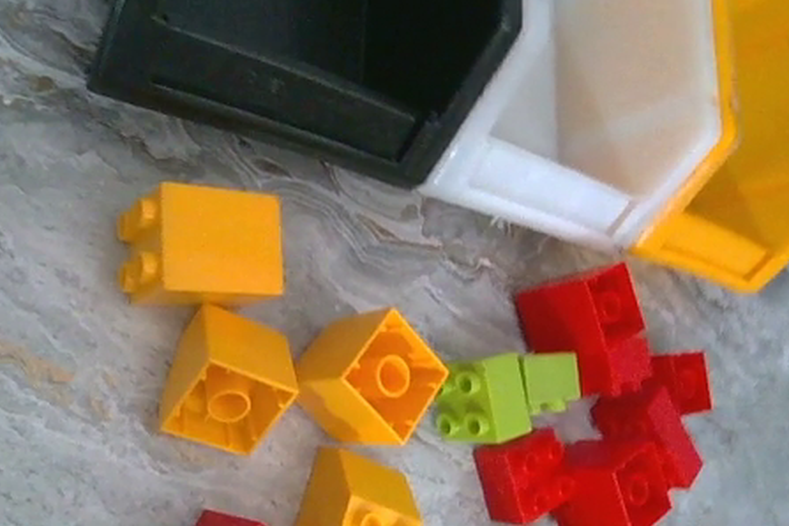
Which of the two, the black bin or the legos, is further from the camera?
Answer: the black bin
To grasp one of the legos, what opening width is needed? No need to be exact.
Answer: about 0.05 metres
